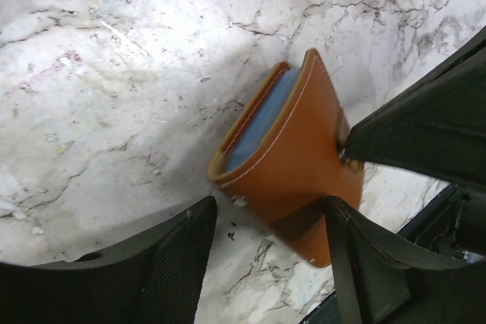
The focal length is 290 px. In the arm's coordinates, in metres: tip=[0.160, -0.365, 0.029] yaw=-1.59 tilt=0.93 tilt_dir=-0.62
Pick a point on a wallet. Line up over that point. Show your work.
Wallet: pixel (278, 167)
Where the gripper would land: (269, 202)
Gap right in the image ≈ -0.013 m (measured in the arm's xy plane; from this camera angle, the point appears right of the landing spot)
Gap up in the image ≈ 0.023 m
Image right, in the arm's axes = (cos(yaw), sin(yaw)) = (cos(-1.59), sin(-1.59)) = (-0.019, -1.000)
Image up, in the arm's axes = (-sin(yaw), cos(yaw)) = (1.000, -0.019)
Move = gap right × image right + gap up × image up = -0.013 × (-0.019, -1.000) + 0.023 × (1.000, -0.019) = (0.023, 0.013) m
Target = tip + move = (0.160, -0.365) + (0.023, 0.013) = (0.183, -0.352) m
Distance to move = √(0.023² + 0.013²) = 0.026 m
Lined up before moving (within 0.02 m)? 0.026 ≥ 0.02, so no
